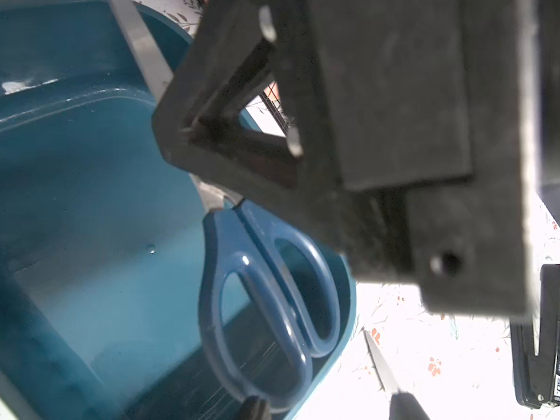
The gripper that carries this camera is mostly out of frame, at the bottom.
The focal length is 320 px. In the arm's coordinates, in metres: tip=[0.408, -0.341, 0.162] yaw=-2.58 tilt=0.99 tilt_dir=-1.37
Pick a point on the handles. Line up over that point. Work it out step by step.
Handles: pixel (269, 299)
Going straight down, the gripper lands at: (223, 396)
Offset right in the image ≈ -0.014 m (measured in the arm's xy plane; from this camera angle, the point appears right of the landing spot)
Offset up in the image ≈ 0.032 m
Image right, in the arm's axes = (cos(yaw), sin(yaw)) = (cos(-2.58), sin(-2.58)) = (-0.846, -0.533)
Image up, in the arm's axes = (-sin(yaw), cos(yaw)) = (0.533, -0.846)
Move = offset right × image right + offset up × image up = -0.014 × (-0.846, -0.533) + 0.032 × (0.533, -0.846) = (0.029, -0.020) m
Goal = tip + move = (0.408, -0.341) + (0.029, -0.020) = (0.437, -0.361) m
Length of the move = √(0.029² + (-0.020)²) = 0.035 m
Lined up before moving (within 0.02 m)? 0.035 ≥ 0.02, so no
